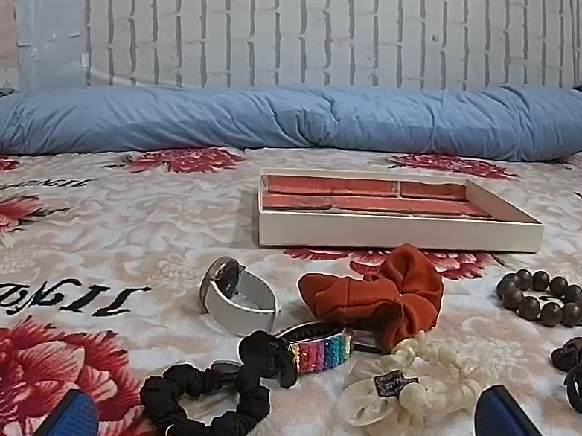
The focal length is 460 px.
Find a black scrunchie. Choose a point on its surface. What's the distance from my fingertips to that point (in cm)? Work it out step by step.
Where the fingertips would meet: pixel (282, 384), depth ≈ 13.1 cm
Black scrunchie: pixel (161, 396), depth ≈ 21.6 cm
Ahead = object depth - fingertip depth = 21.6 - 13.1 = 8.5 cm
Right of the fingertips ≈ -6.0 cm
Down from the fingertips ≈ 3.1 cm
Distance = √(ahead² + right² + down²) = √(8.5² + (-6.0)² + 3.1²) = 10.9 cm
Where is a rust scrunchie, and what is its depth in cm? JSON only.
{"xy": [397, 302], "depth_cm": 28.0}
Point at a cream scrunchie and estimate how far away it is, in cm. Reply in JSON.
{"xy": [397, 420], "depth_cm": 21.1}
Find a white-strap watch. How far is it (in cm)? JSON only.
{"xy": [231, 271], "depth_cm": 35.6}
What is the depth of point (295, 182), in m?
0.679
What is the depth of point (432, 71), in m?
1.402
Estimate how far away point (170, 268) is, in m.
0.413
